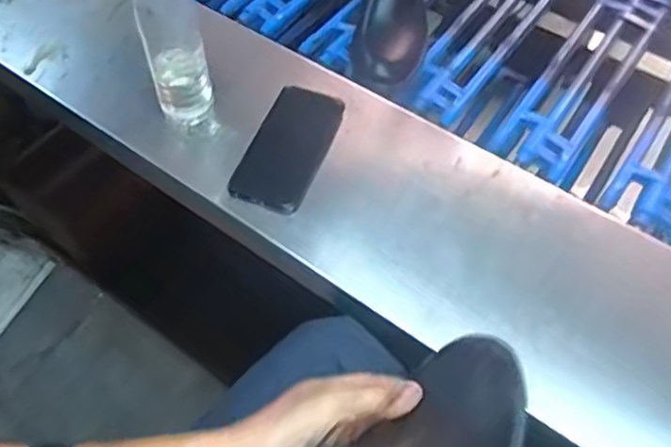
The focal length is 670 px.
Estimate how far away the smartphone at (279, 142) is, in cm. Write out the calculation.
Edge pixels: (317, 91), (256, 206)
Actual size parallel to the image plane ≈ 14.3 cm
Size in the image = sqrt((317 - 256)^2 + (206 - 91)^2) = 130 px
Depth = focal length * actual size / size in the image = 670 * 14.3 / 130 = 73.7 cm
